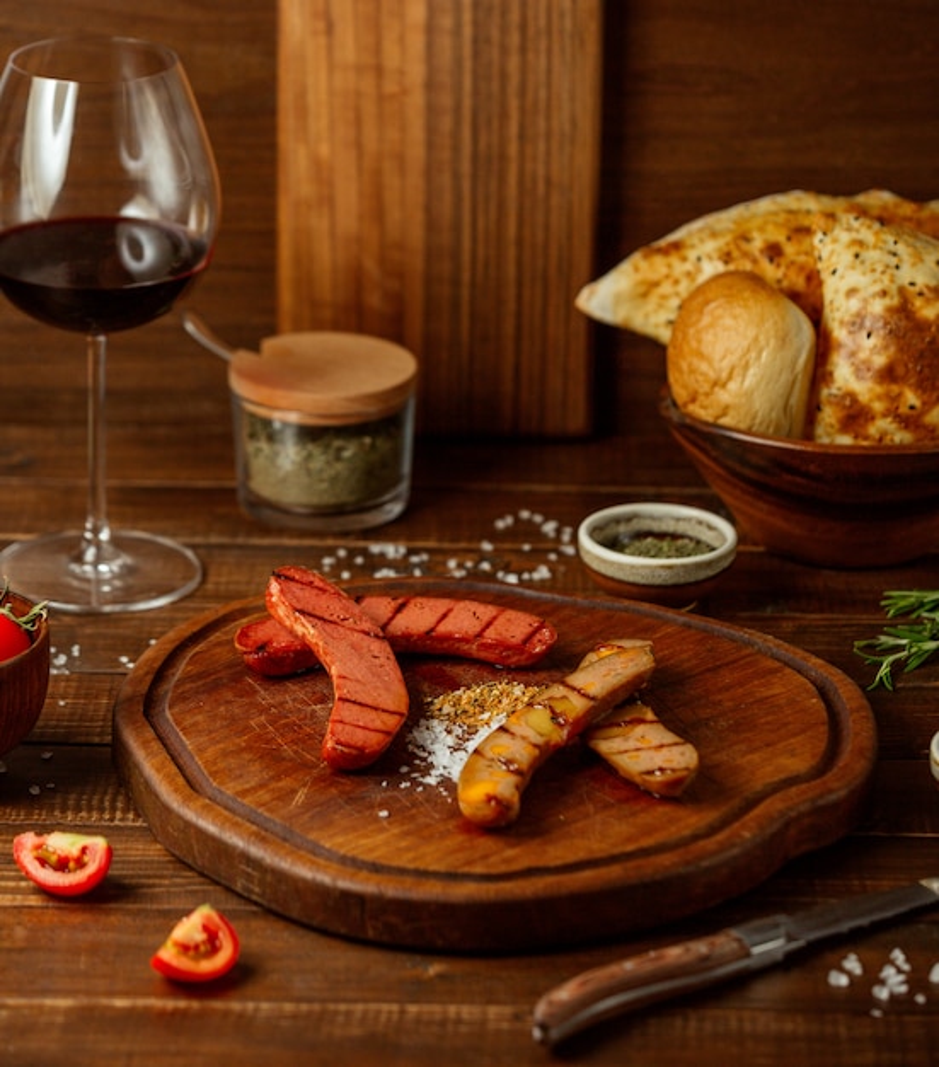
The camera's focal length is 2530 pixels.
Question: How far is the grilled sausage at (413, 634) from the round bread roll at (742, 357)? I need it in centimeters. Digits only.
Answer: 19.3

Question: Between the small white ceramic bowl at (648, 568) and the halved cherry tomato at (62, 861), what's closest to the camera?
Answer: halved cherry tomato

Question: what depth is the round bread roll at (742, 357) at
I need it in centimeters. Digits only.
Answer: 104.5

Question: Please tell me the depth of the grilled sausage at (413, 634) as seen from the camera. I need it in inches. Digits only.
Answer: 37.9

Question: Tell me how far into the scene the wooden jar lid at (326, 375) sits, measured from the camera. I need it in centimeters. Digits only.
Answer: 111.6

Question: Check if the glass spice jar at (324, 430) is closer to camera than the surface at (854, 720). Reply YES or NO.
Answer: NO

